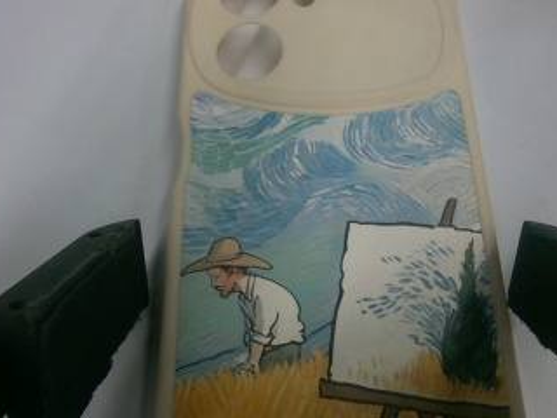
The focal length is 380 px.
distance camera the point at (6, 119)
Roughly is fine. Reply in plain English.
The depth is 114 millimetres.
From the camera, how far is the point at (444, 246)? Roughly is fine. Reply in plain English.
It's 89 millimetres away.
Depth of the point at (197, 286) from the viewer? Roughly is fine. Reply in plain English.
It's roughly 87 millimetres from the lens.
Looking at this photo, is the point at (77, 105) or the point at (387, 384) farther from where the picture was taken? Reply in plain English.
That would be the point at (77, 105).
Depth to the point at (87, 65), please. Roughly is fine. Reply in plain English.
Around 118 millimetres.
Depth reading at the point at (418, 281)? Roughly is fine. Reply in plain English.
Approximately 87 millimetres.
